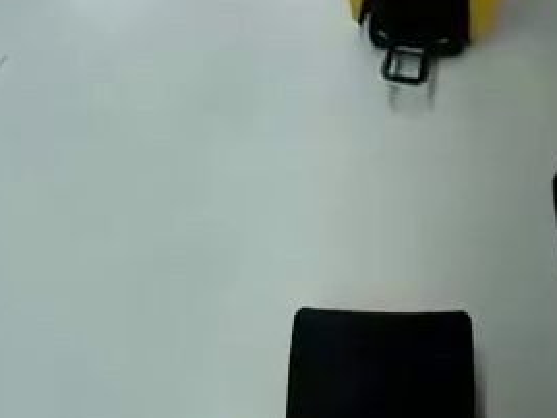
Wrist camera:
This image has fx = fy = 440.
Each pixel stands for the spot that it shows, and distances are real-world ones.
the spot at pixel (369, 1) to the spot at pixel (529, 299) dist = 17.2 centimeters
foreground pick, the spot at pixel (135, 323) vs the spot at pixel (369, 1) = The spot at pixel (135, 323)
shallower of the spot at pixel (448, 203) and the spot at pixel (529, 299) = The spot at pixel (529, 299)
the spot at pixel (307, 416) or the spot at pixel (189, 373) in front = The spot at pixel (307, 416)
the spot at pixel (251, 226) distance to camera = 17.4 centimeters
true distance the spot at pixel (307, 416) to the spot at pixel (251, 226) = 8.8 centimeters
